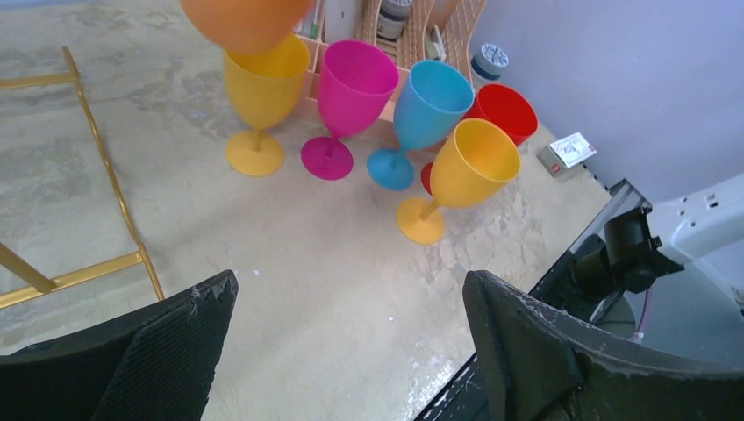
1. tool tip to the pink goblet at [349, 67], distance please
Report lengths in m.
0.343 m
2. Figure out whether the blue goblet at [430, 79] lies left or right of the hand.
Right
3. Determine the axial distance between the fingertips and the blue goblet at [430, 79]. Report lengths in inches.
13.8 in
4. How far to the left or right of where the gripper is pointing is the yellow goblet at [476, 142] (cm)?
Right: 12.3 cm
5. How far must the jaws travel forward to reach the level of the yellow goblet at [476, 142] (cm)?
27.3 cm
